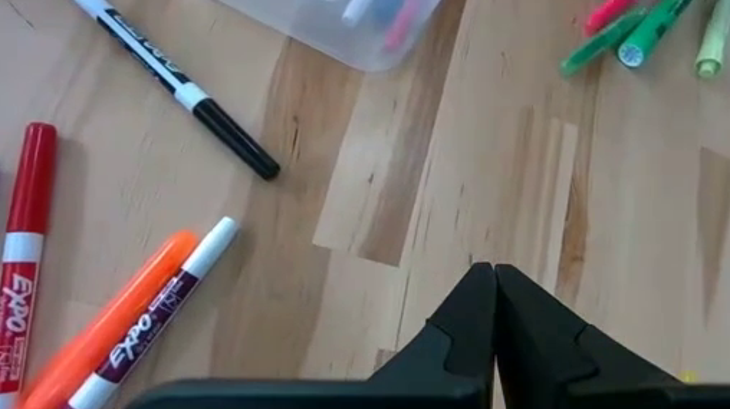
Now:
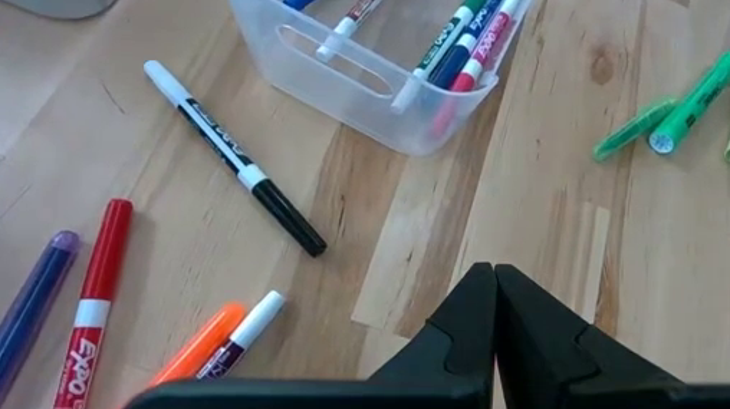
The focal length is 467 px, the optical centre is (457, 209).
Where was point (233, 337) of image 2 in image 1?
[185, 267]
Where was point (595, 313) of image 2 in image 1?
[564, 228]
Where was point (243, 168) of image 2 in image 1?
[180, 87]
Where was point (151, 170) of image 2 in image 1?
[74, 90]
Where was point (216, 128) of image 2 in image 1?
[144, 42]
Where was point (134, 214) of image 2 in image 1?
[59, 139]
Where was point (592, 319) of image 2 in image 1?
[561, 237]
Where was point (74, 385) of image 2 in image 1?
[12, 322]
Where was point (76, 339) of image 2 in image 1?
[8, 275]
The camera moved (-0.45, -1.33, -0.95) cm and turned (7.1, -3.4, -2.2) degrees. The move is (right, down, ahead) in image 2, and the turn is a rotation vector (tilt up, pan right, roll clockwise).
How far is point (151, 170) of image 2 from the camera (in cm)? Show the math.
Same point in image 1: (74, 90)
Lens distortion: small
With the camera's turn undone = (74, 90) rotated by (-7.1, 3.4, 2.2) degrees = (130, 141)
Parallax in y = 141 - 170 = -29 px
Pixels from centre = 141 - 209 = -68 px
Depth = (focal length × move down - pixels from centre × move ahead) / parallax = (467 × (-1.33) - (-68) × (-0.95)) / (-29) = (-621.11 - 64.6) / (-29) = -685.71 / (-29) = 23.6 cm
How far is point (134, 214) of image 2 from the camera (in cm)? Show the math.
Same point in image 1: (59, 139)
Lens distortion: small
With the camera's turn undone = (59, 139) rotated by (-7.1, 3.4, 2.2) degrees = (111, 185)
Parallax in y = 185 - 214 = -29 px
Pixels from centre = 185 - 209 = -24 px
Depth = (focal length × move down - pixels from centre × move ahead) / parallax = (467 × (-1.33) - (-24) × (-0.95)) / (-29) = (-621.11 - 22.8) / (-29) = -643.91 / (-29) = 22.2 cm
